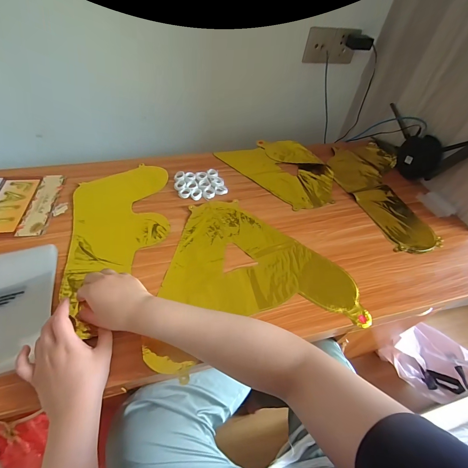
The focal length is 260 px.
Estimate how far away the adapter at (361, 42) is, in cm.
77.9
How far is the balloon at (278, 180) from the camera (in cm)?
73.4
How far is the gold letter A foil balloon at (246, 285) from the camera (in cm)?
52.0
